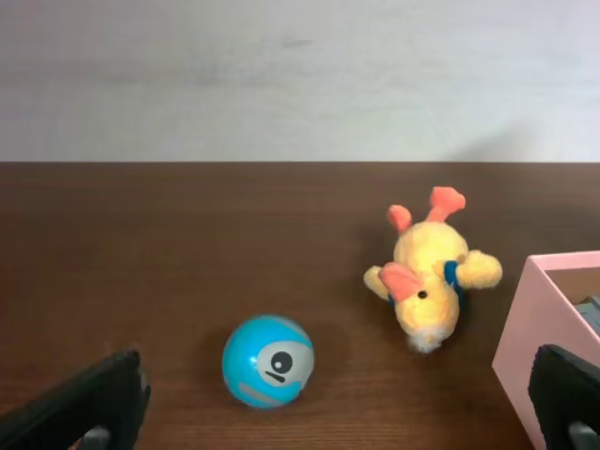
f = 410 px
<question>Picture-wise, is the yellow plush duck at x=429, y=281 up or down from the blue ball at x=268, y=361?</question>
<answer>up</answer>
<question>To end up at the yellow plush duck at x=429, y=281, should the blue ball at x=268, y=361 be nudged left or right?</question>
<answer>right</answer>
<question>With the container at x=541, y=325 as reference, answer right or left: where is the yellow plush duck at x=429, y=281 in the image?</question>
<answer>left</answer>
